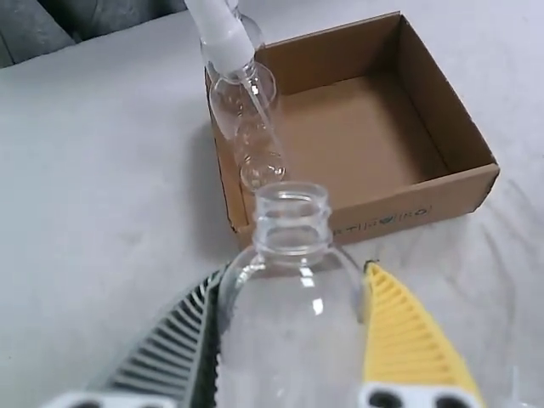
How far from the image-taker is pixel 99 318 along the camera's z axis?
252 mm

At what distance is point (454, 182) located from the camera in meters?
0.212

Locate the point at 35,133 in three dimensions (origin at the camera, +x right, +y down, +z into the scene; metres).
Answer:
(-0.214, -0.064, 0.346)

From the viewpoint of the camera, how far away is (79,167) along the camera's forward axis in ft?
1.048

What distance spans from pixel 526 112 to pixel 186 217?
10.55 inches

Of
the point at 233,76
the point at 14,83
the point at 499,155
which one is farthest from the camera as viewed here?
the point at 14,83

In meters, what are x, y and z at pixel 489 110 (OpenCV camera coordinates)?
(0.166, -0.073, 0.297)

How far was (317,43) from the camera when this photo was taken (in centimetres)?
29.5

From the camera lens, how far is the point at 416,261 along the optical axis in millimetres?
244

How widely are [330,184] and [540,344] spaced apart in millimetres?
157

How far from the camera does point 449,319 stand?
0.735ft

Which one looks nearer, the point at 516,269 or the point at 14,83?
the point at 516,269

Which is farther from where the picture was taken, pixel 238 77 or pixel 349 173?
pixel 349 173

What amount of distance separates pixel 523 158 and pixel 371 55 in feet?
0.448

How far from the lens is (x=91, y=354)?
0.790ft

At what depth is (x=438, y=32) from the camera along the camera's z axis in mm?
346

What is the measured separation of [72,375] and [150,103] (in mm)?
226

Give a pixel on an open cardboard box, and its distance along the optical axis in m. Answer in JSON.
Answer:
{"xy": [365, 145], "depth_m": 0.293}
